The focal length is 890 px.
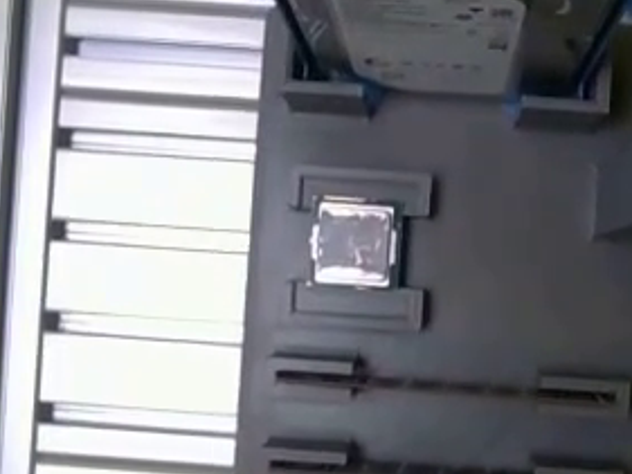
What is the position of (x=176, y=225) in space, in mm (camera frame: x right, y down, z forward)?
(-58, -4, 391)

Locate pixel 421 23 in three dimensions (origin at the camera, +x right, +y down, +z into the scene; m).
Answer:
(0.034, -0.068, 0.287)

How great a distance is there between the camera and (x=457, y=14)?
27.5 centimetres

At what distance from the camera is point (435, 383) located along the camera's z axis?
364 mm

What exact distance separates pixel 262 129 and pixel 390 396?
0.124 metres

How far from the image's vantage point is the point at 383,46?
0.314 meters

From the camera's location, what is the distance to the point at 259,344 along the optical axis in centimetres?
37.5

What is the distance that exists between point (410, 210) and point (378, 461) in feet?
0.346

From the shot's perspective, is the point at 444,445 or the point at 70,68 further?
the point at 70,68

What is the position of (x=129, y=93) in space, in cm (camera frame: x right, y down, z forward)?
(-7.8, -6.0, 39.8)

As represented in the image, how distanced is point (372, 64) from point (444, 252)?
0.084 meters

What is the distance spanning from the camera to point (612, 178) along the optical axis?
0.331 metres

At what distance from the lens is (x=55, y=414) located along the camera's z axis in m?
0.395

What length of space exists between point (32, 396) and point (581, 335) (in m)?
0.235

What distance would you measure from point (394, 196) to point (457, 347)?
67 millimetres

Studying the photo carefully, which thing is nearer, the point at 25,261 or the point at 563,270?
the point at 563,270

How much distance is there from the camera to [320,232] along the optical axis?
364 millimetres

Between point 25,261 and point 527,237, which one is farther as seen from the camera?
point 25,261

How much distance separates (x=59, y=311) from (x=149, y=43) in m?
0.121

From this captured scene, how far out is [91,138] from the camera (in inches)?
15.72

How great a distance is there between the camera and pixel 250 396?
374mm
